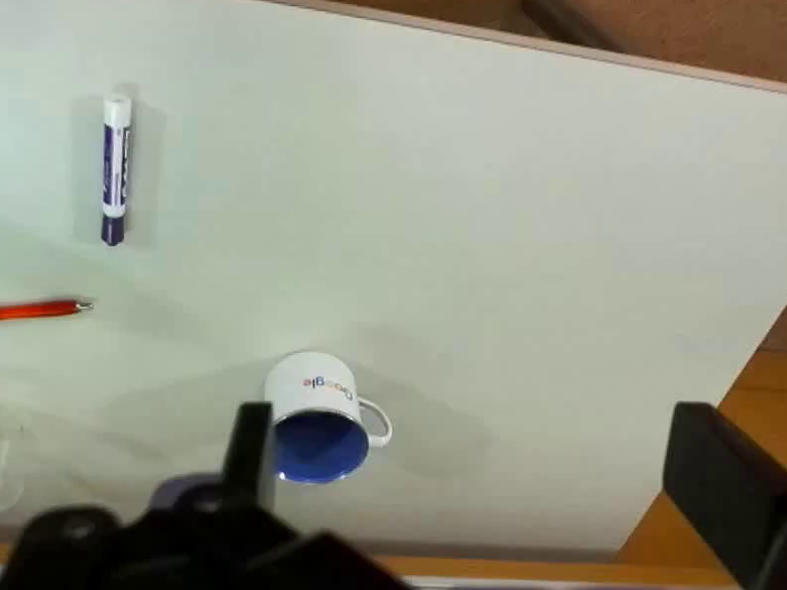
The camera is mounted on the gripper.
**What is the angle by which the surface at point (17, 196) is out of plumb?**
90 deg

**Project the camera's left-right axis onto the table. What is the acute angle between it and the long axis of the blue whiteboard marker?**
74 deg

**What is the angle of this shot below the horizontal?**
54 deg

